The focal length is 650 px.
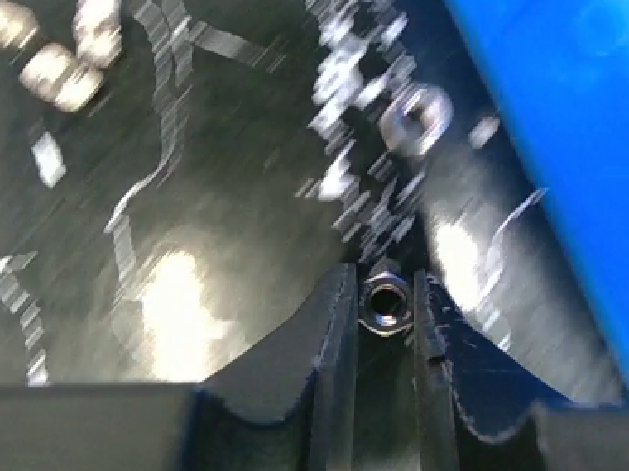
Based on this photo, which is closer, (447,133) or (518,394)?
(518,394)

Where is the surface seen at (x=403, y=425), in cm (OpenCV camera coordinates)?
(2.1, 4.5, 15.5)

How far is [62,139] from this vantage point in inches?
6.18

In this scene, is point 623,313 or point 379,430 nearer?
point 623,313

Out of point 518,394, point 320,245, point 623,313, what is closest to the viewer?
point 518,394

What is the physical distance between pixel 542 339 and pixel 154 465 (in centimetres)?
13.3

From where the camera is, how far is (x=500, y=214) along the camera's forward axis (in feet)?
0.49

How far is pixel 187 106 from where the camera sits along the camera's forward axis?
6.07 inches

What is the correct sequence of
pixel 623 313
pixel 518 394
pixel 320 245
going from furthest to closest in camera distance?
pixel 320 245 → pixel 623 313 → pixel 518 394

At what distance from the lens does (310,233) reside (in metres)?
0.15

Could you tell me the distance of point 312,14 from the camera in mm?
151

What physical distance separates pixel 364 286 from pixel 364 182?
2.4 centimetres

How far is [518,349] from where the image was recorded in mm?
151

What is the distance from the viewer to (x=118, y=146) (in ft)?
0.51

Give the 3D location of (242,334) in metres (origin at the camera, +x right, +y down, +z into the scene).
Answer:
(-0.016, 0.023, 0.156)

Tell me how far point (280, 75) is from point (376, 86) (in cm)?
2.3

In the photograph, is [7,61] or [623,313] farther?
[7,61]

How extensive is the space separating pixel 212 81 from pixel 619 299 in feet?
0.34

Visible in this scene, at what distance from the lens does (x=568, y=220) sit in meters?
0.14

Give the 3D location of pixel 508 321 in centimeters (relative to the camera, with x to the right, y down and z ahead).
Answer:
(4.7, 2.1, 15.1)

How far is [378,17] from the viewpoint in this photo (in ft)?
0.49

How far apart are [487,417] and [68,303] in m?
0.12

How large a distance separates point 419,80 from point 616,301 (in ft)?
0.22
